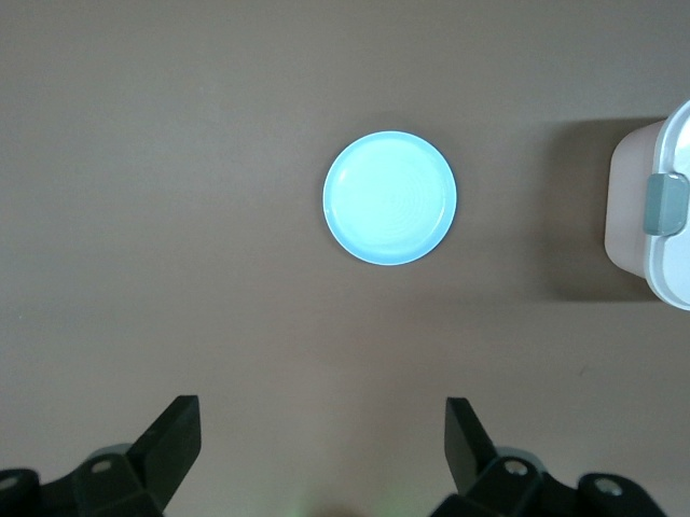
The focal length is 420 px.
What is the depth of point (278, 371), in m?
0.654
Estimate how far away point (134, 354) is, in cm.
66.1
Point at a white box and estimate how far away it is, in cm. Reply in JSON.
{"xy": [661, 214], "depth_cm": 43.6}
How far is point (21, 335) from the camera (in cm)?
66.5
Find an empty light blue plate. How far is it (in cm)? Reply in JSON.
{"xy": [389, 198], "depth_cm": 59.4}
